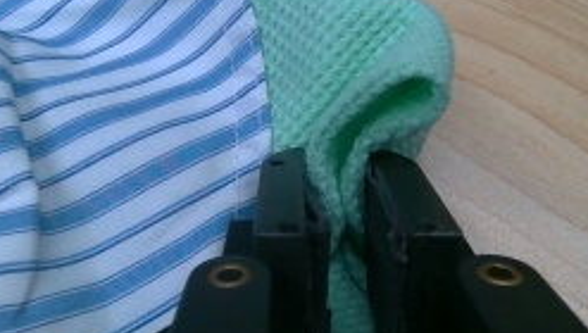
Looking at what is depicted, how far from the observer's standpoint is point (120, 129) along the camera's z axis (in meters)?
0.108

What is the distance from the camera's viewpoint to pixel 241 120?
0.111 metres

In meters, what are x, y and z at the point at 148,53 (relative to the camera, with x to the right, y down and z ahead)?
(-0.035, -0.027, 0.123)

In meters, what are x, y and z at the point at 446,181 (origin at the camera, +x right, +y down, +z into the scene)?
(0.035, 0.004, 0.119)

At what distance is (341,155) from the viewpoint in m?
0.100

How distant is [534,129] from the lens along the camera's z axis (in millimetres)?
124

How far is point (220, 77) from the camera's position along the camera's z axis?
11.7 centimetres

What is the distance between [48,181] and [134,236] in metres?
0.020

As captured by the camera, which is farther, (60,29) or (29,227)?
(60,29)

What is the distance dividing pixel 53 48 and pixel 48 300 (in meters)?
0.063

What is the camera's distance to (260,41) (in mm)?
116

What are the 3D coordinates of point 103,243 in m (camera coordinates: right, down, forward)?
(-0.036, 0.015, 0.098)

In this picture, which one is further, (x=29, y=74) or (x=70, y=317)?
(x=29, y=74)

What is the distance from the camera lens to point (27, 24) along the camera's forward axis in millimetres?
126

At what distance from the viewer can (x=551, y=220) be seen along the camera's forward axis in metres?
0.115

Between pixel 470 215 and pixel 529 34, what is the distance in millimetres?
56

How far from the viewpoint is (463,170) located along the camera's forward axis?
0.395ft

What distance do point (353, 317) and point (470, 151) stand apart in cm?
5.4

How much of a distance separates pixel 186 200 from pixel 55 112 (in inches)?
1.40

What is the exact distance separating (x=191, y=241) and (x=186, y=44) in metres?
0.050

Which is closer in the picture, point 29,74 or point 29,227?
point 29,227
